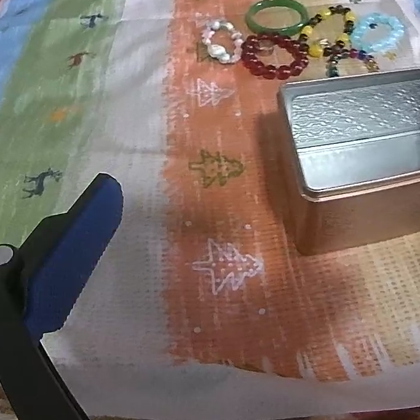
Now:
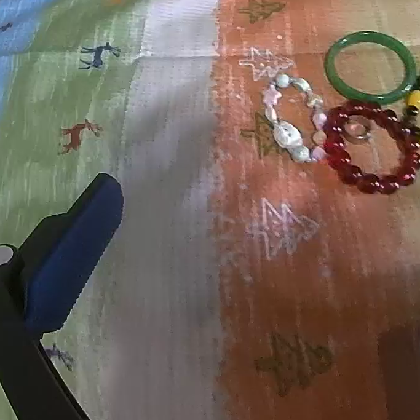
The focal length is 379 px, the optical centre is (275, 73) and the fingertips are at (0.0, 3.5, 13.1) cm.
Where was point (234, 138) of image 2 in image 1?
[182, 52]
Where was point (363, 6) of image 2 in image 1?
out of view
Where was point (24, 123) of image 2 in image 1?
[39, 59]
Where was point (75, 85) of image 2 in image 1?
[77, 35]
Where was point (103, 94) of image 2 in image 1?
[97, 38]
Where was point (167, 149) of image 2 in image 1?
[138, 59]
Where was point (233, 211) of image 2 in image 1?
[178, 84]
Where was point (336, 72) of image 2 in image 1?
[252, 20]
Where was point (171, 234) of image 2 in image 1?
[138, 97]
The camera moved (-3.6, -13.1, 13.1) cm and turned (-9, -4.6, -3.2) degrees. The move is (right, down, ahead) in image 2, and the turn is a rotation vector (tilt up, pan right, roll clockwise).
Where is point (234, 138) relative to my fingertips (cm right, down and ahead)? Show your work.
Match in image 1: (182, 52)
Lens distortion: small
Corrected for the turn = (182, 52) rotated by (9, 4.6, 3.2) degrees = (215, -12)
Disparity in y = -12 - 138 = -150 px
Pixels from centre = -12 - 73 = -85 px
Depth = (focal length * move down - pixels from centre * move ahead) / disparity = (379 * (-13.1) - (-85) * 13.1) / (-150) = (-4964.9 - (-1113.5)) / (-150) = -3851.4 / (-150) = 25.7 cm
Right of the camera = (x - centre x) * depth / focal length = (234 - 275) * 25.7 / 379 = -2.8 cm
Down from the camera = (y - centre y) * depth / focal length = (138 - 73) * 25.7 / 379 = 4.4 cm
From the fingertips = (right, down, depth) - fingertips = (-2.8, 4.4, 25.7) - (0.0, 3.5, 13.1) = (-2.8, 0.9, 12.6) cm
Between the fingers? no
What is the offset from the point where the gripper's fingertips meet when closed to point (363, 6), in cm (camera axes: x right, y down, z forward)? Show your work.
Match in image 1: out of view, so can't triangulate
Depth by eye ≈ 35.0 cm
Right of the camera ≈ 8.4 cm
Down from the camera ≈ -6.4 cm
From the fingertips = (right, down, depth) - fingertips = (8.4, -6.4, 35.0) - (0.0, 3.5, 13.1) = (8.4, -9.9, 21.9) cm
Between the fingers? no
